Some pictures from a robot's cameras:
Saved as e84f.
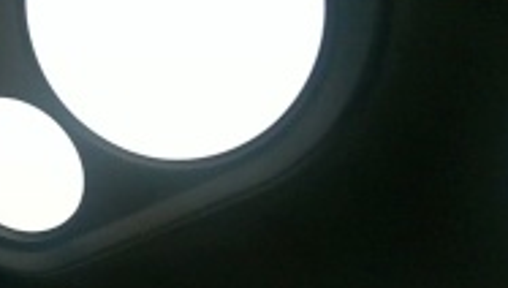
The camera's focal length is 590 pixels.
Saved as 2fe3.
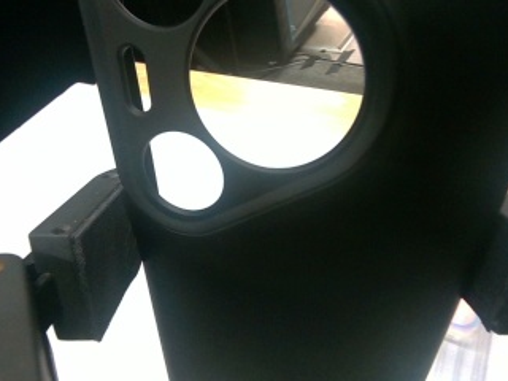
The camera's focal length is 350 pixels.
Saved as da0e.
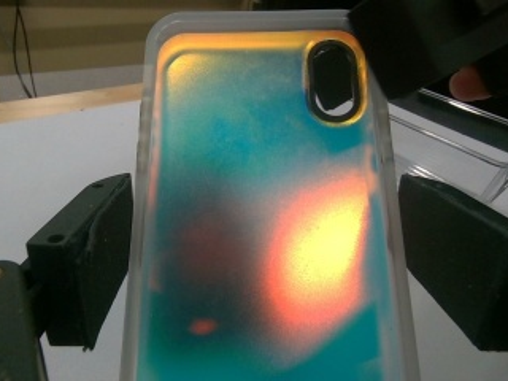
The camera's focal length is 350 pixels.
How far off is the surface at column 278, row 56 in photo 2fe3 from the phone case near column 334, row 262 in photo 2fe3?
about 66.3 inches

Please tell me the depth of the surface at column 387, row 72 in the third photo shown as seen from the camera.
about 3.1 inches

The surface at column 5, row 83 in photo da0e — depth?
about 45.2 inches

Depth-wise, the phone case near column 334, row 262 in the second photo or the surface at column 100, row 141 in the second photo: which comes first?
the phone case near column 334, row 262 in the second photo

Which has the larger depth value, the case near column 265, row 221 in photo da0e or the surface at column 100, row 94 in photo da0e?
the surface at column 100, row 94 in photo da0e

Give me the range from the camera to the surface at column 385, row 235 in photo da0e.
about 3.4 inches

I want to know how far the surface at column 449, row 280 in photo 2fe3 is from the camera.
about 3.1 inches

